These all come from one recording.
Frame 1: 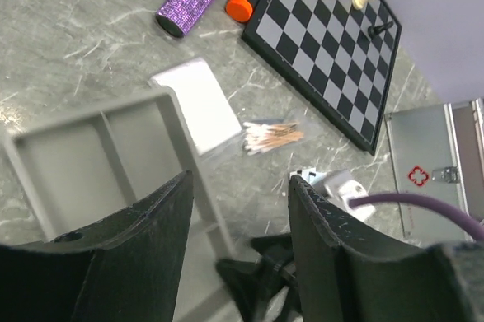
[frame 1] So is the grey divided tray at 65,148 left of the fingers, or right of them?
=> Left!
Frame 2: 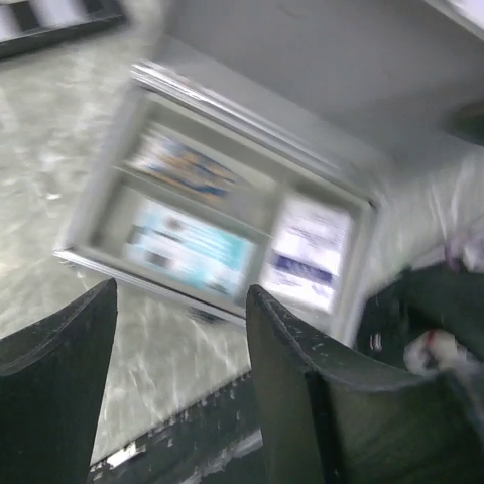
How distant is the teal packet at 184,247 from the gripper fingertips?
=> Around 18.7 centimeters to the teal packet at 184,247.
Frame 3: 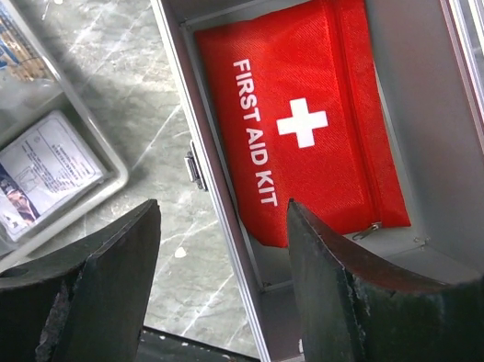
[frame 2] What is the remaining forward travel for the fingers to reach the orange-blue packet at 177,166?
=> Estimated 18.3 centimeters.
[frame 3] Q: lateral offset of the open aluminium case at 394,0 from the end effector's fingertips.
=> 11.3 centimeters right, roughly.
